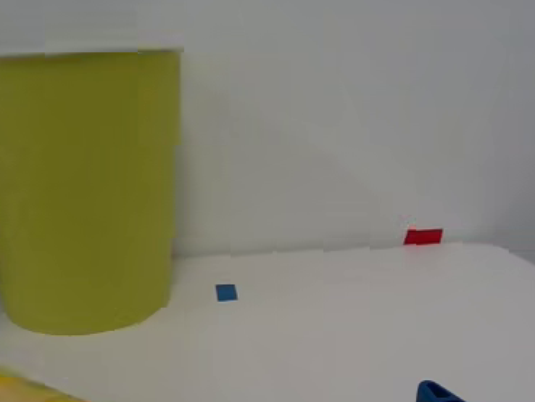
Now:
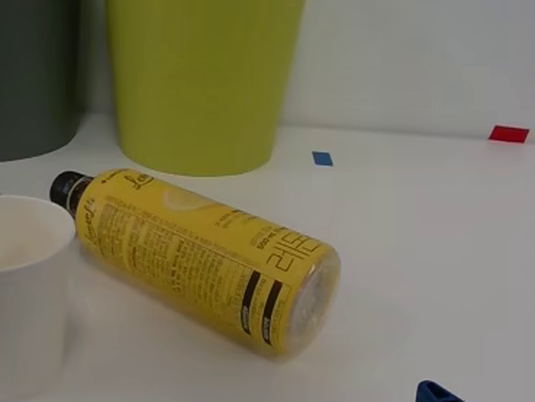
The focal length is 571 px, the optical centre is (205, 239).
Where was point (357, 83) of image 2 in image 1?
[258, 206]
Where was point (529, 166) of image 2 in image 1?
[444, 271]
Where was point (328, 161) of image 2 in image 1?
[232, 295]
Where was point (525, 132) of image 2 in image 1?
[439, 232]
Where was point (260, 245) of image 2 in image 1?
out of view
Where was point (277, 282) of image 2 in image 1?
out of view
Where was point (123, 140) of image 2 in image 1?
[4, 300]
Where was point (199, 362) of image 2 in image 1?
out of view
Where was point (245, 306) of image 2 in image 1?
out of view
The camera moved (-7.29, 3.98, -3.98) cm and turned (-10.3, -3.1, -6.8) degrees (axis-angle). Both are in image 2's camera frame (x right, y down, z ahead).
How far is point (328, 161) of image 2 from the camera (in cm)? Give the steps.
Same point in image 1: (232, 295)
Lens distortion: small
Corrected for the turn = (232, 295) rotated by (10.3, 3.1, 6.8) degrees = (262, 197)
Parallax in x = 262 - 328 = -66 px
Pixels from centre = 262 - 205 = 57 px
Depth = (focal length * move right - pixels from centre * move ahead) / parallax = (571 * (-7.29) - 57 * (-3.98)) / (-66) = (-4162.59 - (-226.86)) / (-66) = -3935.73 / (-66) = 59.6 cm
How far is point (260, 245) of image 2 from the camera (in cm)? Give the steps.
Same point in image 1: out of view, so can't triangulate
Depth by eye: about 30.1 cm
